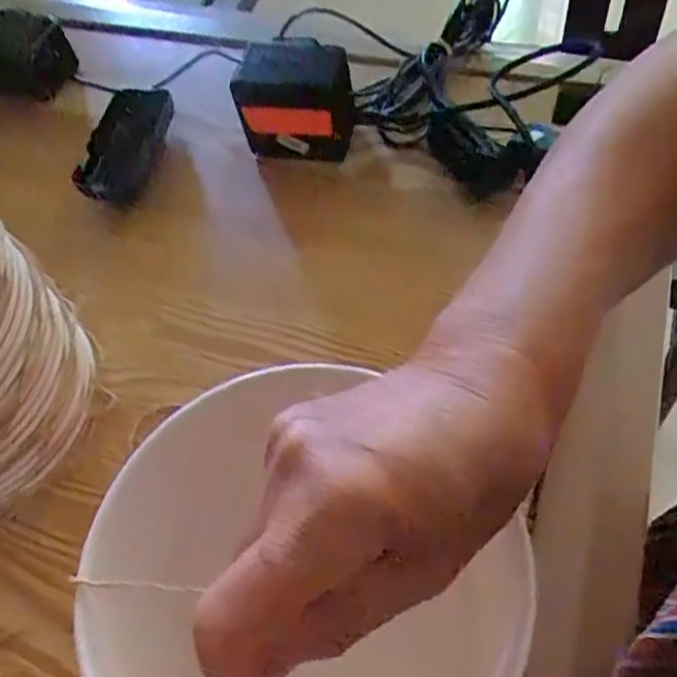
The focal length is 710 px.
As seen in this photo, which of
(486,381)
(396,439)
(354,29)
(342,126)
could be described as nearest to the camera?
(396,439)

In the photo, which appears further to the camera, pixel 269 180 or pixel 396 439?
pixel 269 180

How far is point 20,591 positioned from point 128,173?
0.309 m

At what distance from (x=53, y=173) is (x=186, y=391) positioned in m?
0.224

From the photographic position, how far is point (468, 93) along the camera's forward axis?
593mm

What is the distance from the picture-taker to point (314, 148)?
0.542m

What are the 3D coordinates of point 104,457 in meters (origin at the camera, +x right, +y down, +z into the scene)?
(-0.146, 0.074, 0.440)

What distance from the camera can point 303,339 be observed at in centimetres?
47.0

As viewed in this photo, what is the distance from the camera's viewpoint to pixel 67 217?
53.6 cm

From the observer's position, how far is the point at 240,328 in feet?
1.572

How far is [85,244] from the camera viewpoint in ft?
1.723

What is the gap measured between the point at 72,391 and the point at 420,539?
30.2cm

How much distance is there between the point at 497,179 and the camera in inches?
19.68

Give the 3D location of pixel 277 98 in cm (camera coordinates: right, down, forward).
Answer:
(-4.5, -17.4, 51.2)

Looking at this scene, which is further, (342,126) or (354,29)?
(354,29)

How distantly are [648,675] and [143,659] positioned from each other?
216 mm

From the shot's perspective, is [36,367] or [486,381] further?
[36,367]

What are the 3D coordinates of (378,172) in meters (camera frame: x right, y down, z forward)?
(0.030, -0.124, 0.529)

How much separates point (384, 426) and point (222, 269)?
337mm

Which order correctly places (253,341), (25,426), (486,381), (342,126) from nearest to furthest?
(486,381), (25,426), (253,341), (342,126)

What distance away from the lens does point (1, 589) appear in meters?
0.407

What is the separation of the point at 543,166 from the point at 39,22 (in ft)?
1.640

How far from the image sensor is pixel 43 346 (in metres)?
0.405
